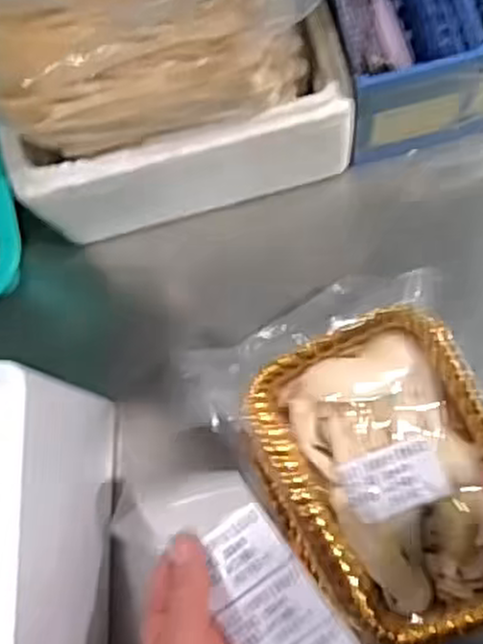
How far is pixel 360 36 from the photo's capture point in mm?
455

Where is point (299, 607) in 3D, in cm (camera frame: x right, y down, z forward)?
(3.5, 16.9, 43.9)

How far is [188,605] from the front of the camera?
16.47 inches

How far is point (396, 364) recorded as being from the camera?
0.422m

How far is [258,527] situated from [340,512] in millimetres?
50

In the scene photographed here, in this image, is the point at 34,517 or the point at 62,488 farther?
the point at 62,488

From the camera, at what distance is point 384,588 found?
44.8cm

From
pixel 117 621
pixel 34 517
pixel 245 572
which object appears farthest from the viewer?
pixel 117 621

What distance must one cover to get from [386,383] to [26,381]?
0.645 ft

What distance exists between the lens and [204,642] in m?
0.407

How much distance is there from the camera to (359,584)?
0.445 metres

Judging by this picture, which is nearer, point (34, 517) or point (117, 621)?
point (34, 517)

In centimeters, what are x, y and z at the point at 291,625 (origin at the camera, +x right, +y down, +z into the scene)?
(3.1, 17.9, 43.8)

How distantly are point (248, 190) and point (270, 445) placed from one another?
21.6 cm

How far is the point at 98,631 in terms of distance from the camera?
0.506 meters

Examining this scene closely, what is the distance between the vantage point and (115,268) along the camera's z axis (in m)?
0.689

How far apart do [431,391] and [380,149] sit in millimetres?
244

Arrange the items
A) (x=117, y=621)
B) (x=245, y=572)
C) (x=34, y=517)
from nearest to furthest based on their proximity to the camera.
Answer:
1. (x=34, y=517)
2. (x=245, y=572)
3. (x=117, y=621)

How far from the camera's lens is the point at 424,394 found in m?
0.423

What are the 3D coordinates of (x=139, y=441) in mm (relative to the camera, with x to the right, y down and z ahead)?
(-77, 94, 590)

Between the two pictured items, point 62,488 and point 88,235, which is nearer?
point 62,488

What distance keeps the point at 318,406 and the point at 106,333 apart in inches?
9.63

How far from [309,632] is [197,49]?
336mm
